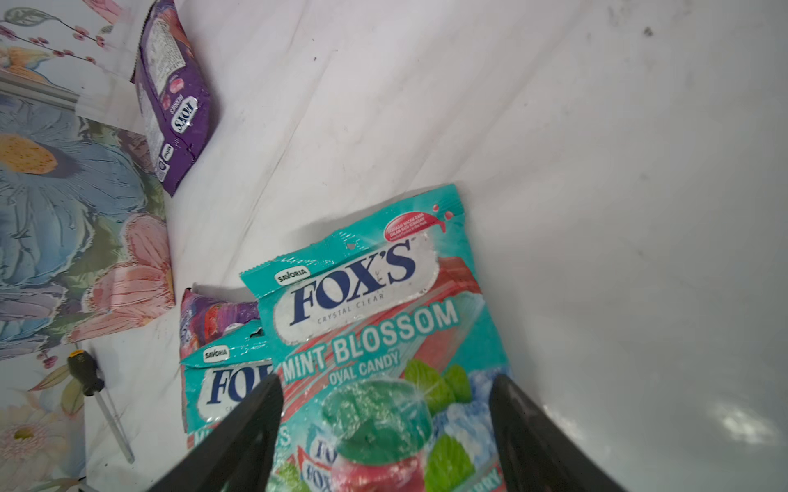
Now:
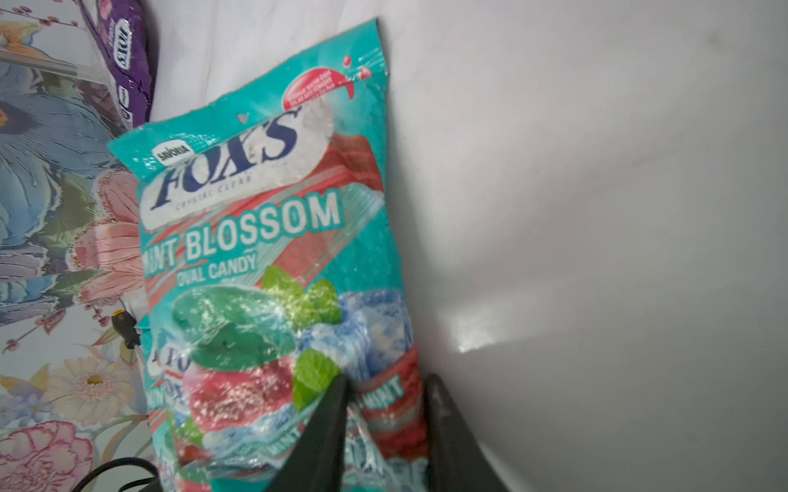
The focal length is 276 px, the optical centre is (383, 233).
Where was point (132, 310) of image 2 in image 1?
[94, 351]
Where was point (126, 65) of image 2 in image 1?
[181, 130]
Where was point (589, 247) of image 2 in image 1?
[587, 346]
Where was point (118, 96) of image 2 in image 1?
[160, 151]
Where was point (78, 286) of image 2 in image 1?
[72, 326]
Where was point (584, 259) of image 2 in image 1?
[585, 352]
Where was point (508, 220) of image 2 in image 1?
[538, 322]
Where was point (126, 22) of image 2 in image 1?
[194, 100]
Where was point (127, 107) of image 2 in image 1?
[167, 160]
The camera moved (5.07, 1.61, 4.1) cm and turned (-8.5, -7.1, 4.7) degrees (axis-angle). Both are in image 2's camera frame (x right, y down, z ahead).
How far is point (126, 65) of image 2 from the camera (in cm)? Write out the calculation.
In image 1: (181, 130)
Lens distortion: small, but non-square pixels can throw off triangulation
Estimated depth: about 24.7 cm
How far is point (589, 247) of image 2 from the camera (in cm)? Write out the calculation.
In image 1: (587, 346)
Lens distortion: small
With the camera's turn undone = (587, 346) rotated by (8.5, 7.1, -4.7) degrees = (642, 291)
Disparity in x = 642 - 589 = 53 px
Pixels from centre = 642 - 383 = 259 px
Depth = (focal length * move right - pixels from centre * move ahead) / disparity = (276 * 5.07 - 259 * 4.1) / 53 = (1399.32 - 1061.9) / 53 = 337.42 / 53 = 6.4 cm
